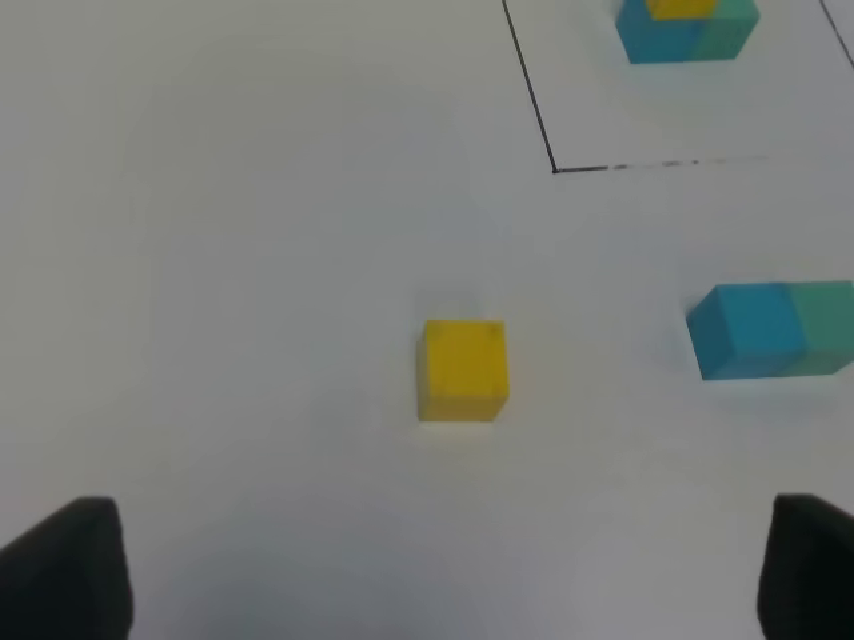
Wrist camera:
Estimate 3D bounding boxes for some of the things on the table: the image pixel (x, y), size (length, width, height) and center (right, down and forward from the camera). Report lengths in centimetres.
- blue cube: [746, 331]; [4.4, 4.2, 3.8]; [17.2, 0.9, 44.4] cm

